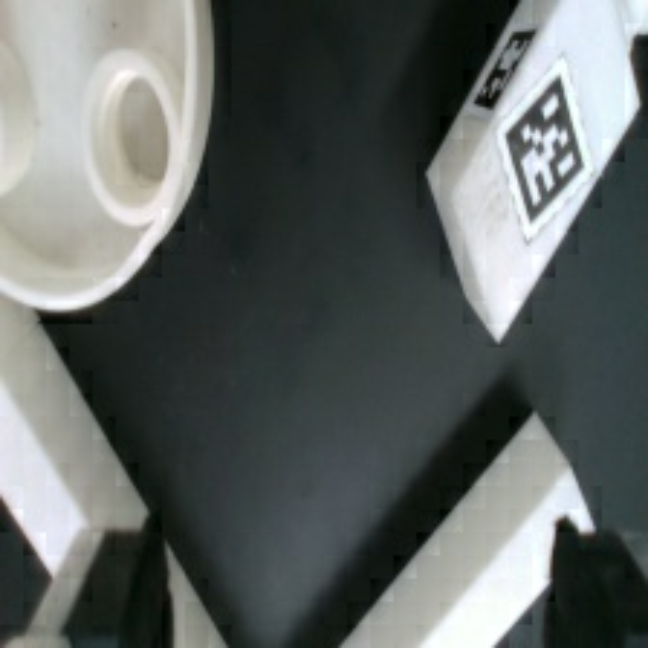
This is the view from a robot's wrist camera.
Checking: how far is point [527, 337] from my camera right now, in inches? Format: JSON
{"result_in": 7.9}

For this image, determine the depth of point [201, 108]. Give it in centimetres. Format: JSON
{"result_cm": 15.9}

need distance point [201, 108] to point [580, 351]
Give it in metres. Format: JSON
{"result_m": 0.169}

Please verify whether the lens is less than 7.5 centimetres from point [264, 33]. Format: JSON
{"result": false}

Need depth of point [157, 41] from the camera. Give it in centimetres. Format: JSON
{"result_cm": 16.6}

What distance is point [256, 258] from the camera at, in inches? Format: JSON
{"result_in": 7.5}

